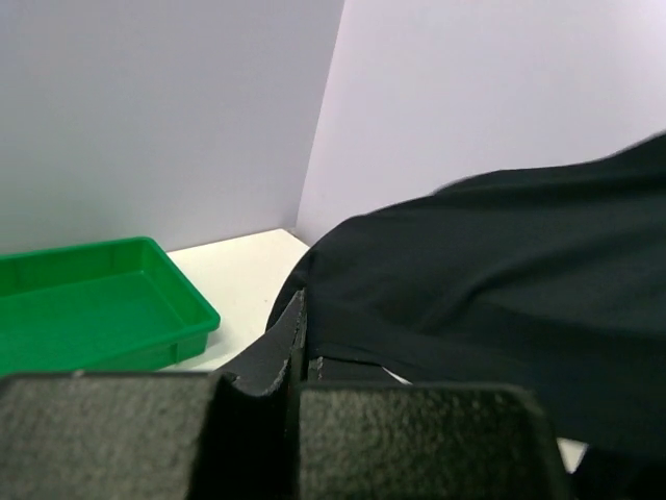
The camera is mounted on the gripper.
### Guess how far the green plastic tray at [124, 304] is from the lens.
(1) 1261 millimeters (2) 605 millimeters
2

